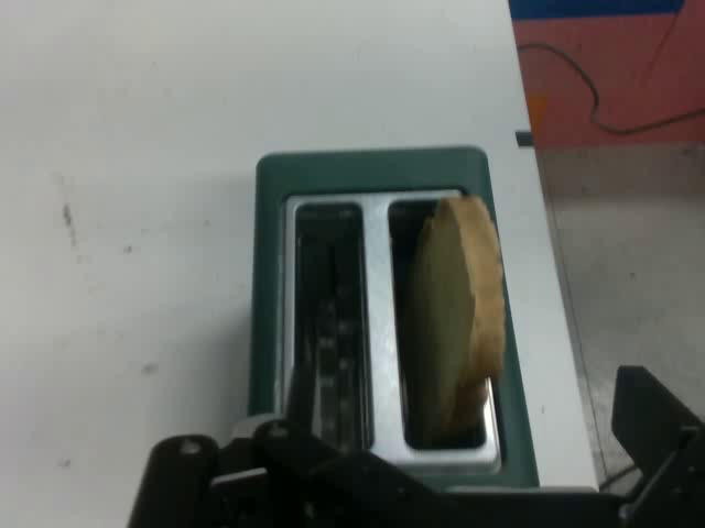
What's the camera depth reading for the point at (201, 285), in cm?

49.8

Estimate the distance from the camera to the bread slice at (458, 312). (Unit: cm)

27.4

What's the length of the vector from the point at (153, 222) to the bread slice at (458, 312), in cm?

32.4

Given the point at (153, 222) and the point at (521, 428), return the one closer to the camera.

point at (521, 428)

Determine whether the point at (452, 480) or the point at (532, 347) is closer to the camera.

point at (452, 480)

